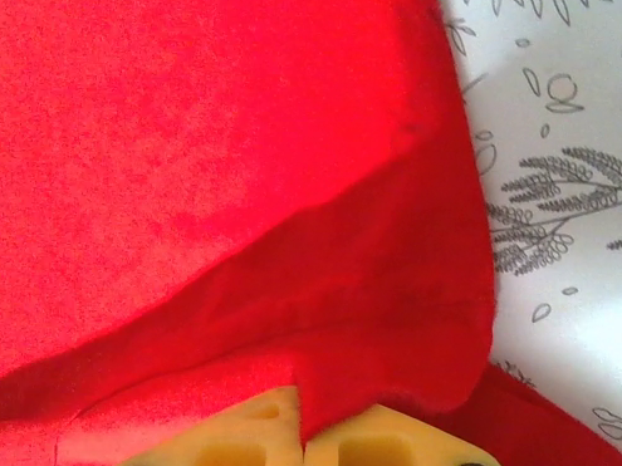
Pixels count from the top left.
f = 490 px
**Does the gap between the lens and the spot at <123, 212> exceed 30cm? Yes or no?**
no

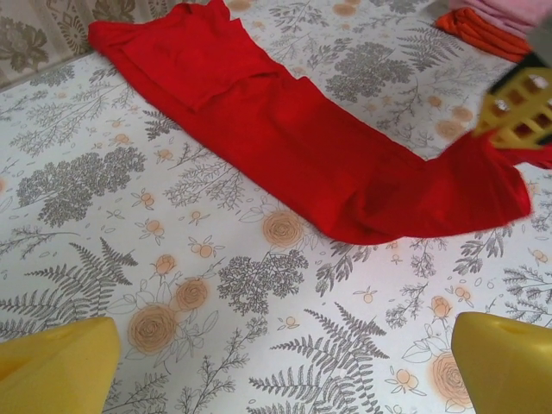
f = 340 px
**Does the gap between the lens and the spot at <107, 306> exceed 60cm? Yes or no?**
no

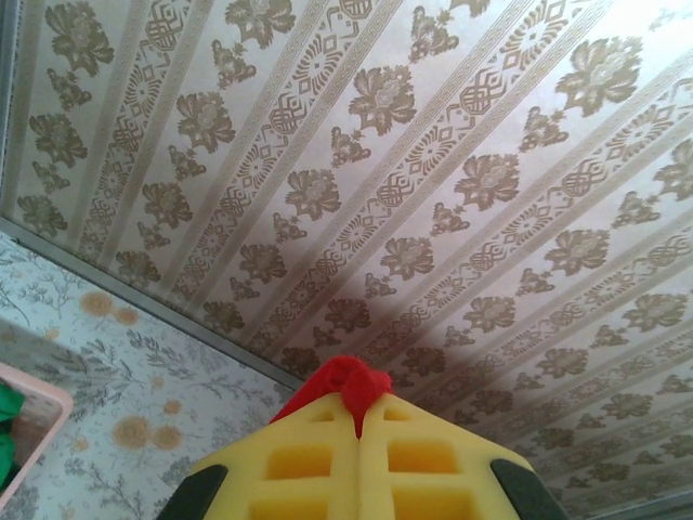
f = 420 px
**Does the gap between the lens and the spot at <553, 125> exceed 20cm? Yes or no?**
yes

